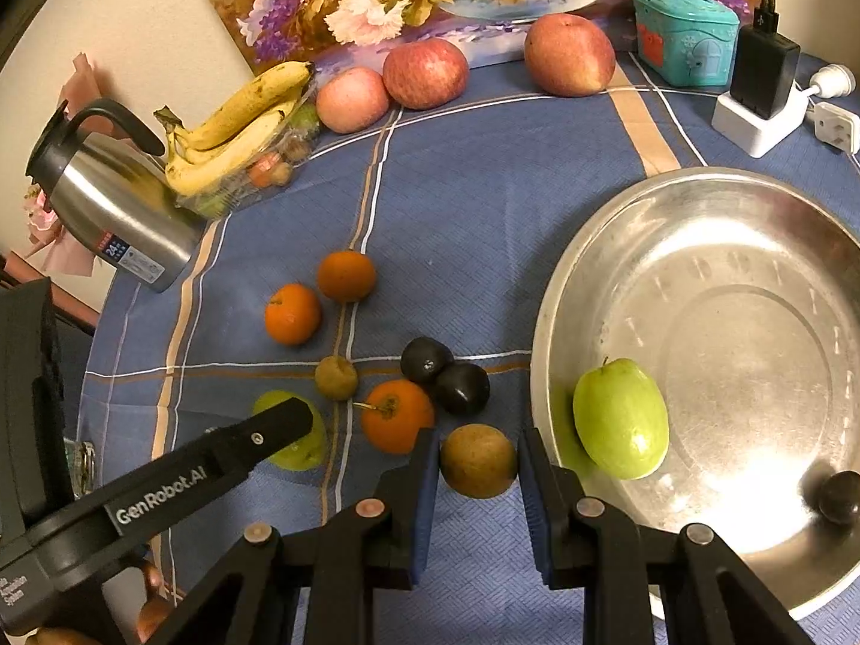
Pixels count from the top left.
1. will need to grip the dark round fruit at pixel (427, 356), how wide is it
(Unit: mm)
25 millimeters, roughly.
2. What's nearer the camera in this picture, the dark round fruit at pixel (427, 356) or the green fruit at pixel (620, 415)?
That's the green fruit.
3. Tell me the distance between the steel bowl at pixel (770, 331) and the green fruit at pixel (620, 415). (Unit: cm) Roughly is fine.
approx 11 centimeters
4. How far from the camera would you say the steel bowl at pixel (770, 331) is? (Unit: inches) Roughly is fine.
The steel bowl at pixel (770, 331) sits about 6 inches away.
